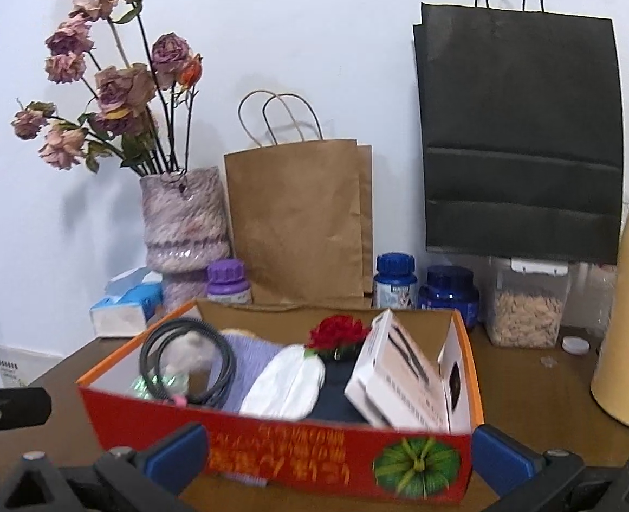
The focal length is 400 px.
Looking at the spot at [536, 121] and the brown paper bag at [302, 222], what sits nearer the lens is the spot at [536, 121].
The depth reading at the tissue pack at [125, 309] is 21.9 inches.
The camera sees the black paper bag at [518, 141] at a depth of 16.4 inches.
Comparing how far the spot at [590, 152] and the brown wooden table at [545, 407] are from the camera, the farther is the spot at [590, 152].
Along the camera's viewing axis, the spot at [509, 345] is 18.6 inches out.
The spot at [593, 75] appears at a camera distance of 14.1 inches.
